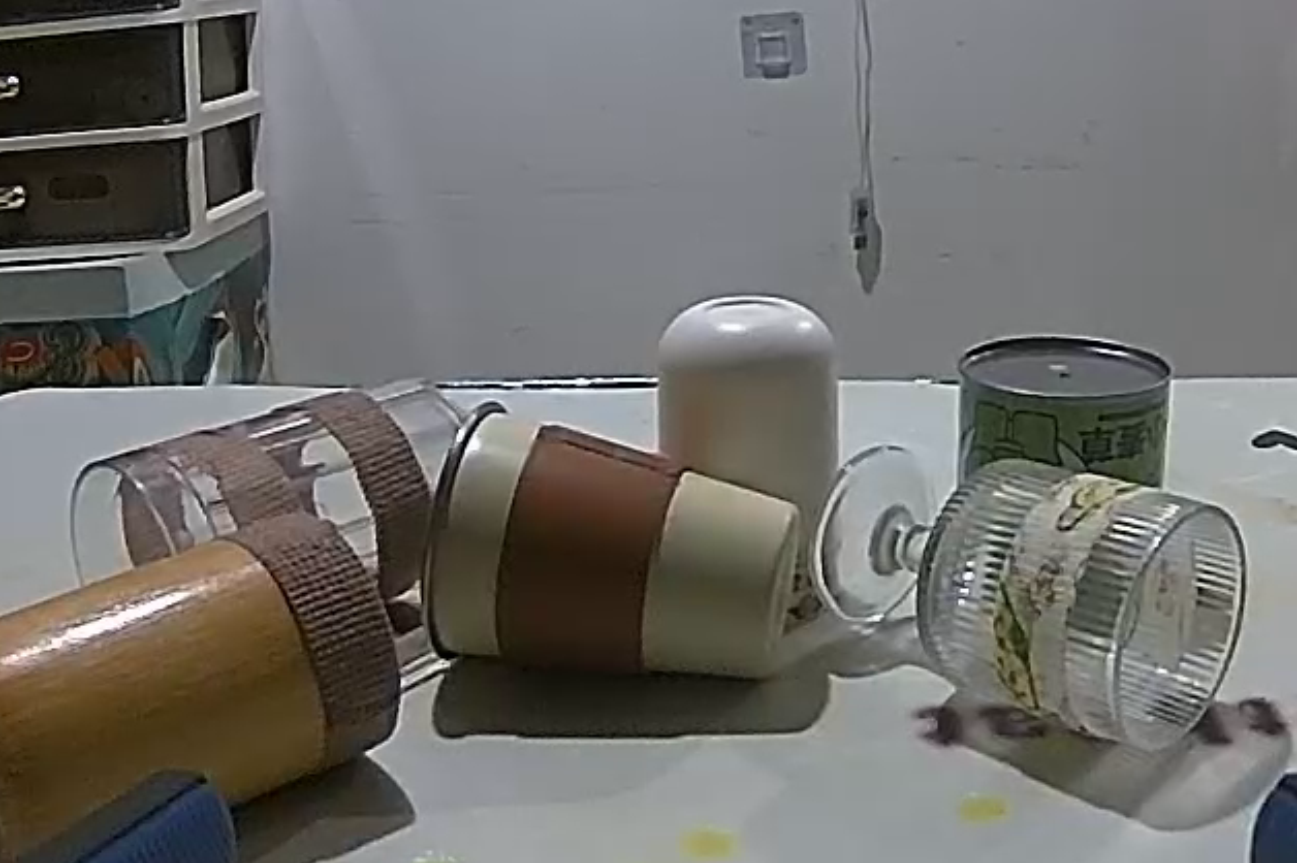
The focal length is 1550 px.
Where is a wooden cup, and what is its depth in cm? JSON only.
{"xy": [149, 705], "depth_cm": 36.4}
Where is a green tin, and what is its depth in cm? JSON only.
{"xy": [1064, 395], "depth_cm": 49.8}
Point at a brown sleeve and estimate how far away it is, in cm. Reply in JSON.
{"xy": [248, 480], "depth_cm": 46.9}
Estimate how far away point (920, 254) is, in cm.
136.6
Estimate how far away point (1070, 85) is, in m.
1.315
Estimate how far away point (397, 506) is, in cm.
49.7
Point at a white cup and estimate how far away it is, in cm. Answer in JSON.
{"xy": [748, 374], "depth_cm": 50.4}
